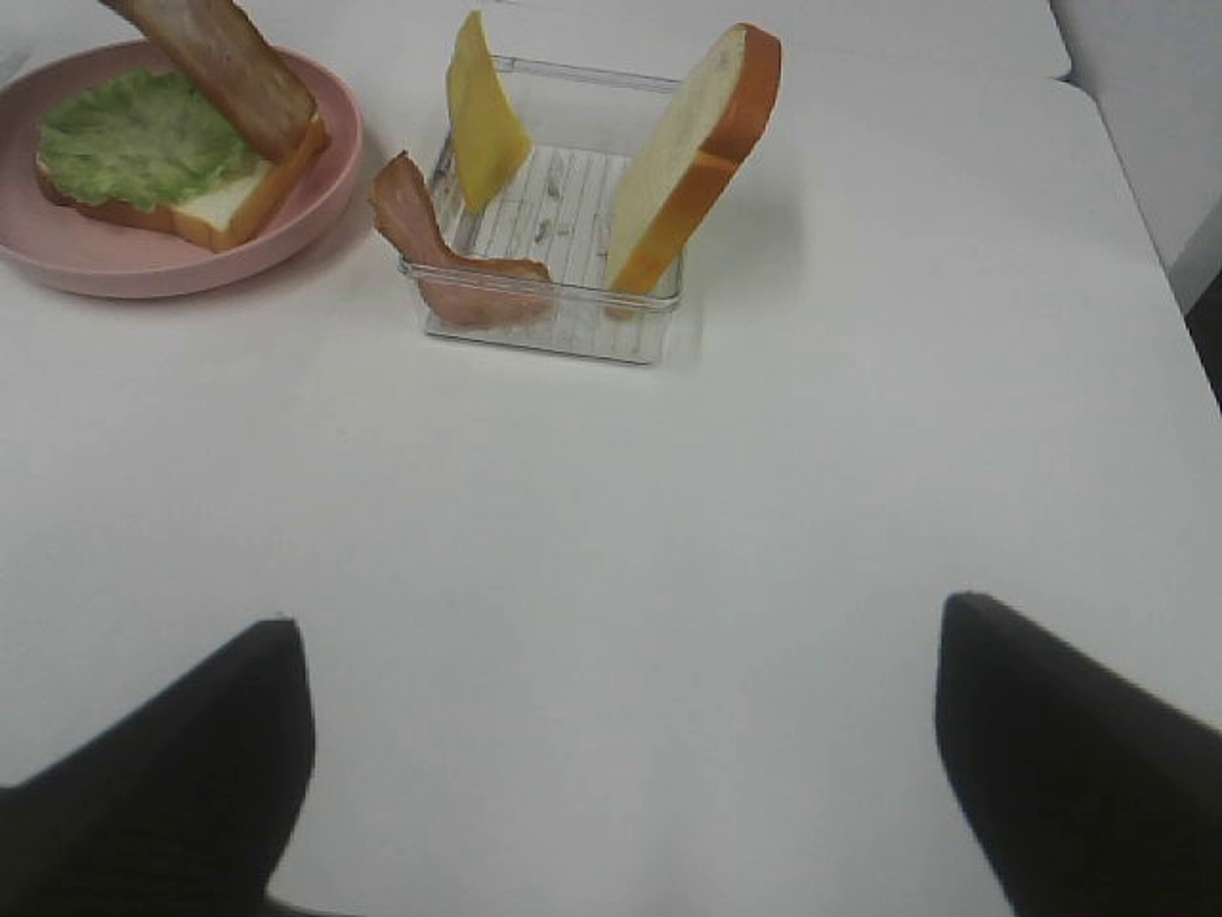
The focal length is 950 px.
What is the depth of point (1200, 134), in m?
0.525
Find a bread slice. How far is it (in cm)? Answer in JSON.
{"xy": [715, 119], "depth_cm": 41.8}
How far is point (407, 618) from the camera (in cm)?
37.8
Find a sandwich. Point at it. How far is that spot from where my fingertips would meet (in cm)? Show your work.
Where the fingertips would meet: pixel (613, 673), depth ≈ 12.0 cm
Sandwich: pixel (193, 151), depth ≈ 50.6 cm
Forward = object depth - fingertip depth = 50.6 - 12.0 = 38.6 cm
Right of the fingertips ≈ -21.9 cm
Down from the fingertips ≈ -17.5 cm
Straight-line distance = sqrt(forward^2 + right^2 + down^2) = sqrt(38.6^2 + (-21.9)^2 + (-17.5)^2) = 47.7 cm
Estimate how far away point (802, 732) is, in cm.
36.0
